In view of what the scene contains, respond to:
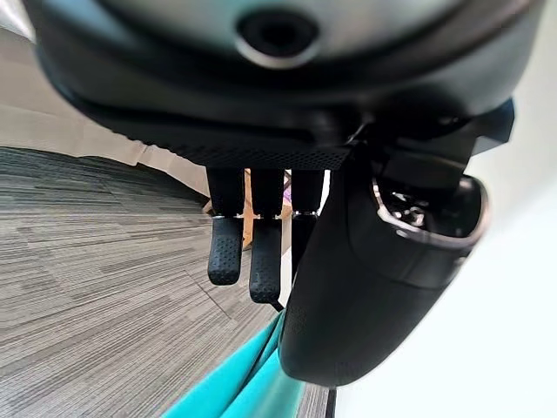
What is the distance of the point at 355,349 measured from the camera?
69 millimetres

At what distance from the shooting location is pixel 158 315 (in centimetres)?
78.6

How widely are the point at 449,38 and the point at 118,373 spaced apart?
2.582ft

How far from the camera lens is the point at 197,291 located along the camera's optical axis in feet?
3.215

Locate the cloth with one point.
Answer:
(239, 388)

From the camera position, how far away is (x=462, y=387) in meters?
0.637

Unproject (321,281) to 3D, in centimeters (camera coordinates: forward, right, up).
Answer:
(6.5, 0.8, -1.5)

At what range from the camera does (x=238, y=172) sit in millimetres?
125

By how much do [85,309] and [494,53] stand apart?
85.2 centimetres

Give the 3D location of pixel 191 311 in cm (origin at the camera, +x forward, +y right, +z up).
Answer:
(88.9, -33.4, -30.9)

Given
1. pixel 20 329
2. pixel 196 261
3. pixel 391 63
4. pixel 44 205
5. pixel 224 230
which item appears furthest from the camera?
pixel 196 261

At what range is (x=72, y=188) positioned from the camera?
0.924 metres

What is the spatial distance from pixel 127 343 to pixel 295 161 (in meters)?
0.785

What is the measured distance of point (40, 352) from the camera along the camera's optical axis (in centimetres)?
52.3

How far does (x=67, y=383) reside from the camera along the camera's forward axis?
1.689ft

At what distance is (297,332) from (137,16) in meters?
0.077

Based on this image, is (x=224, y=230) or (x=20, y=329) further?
(x=20, y=329)

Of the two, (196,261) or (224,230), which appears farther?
(196,261)
